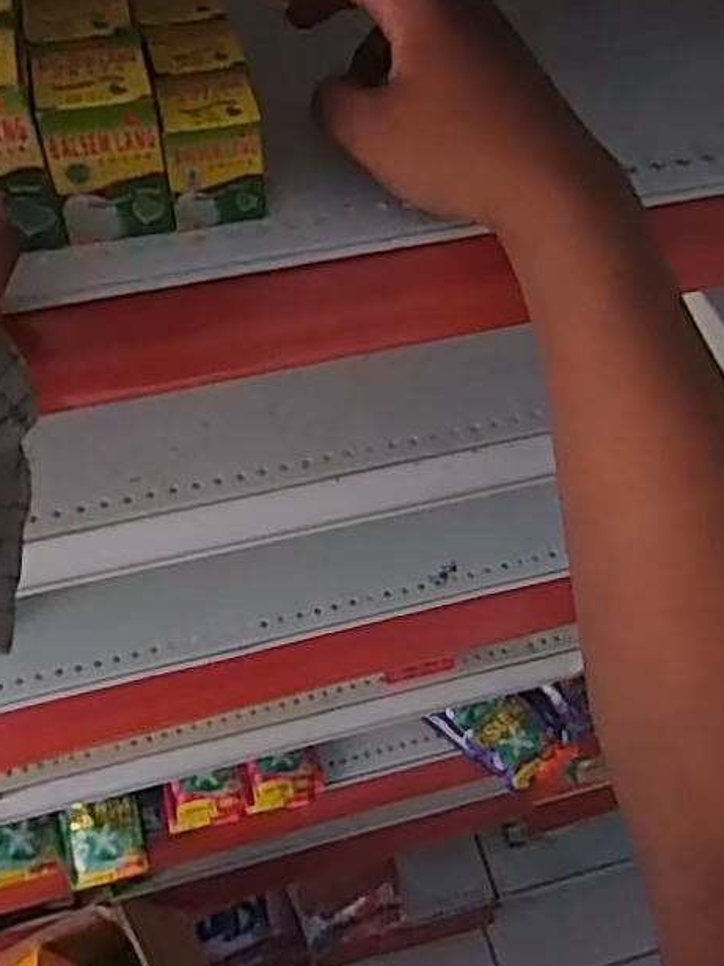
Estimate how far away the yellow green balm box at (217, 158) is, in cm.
37.4
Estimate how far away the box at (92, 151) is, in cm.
36.6
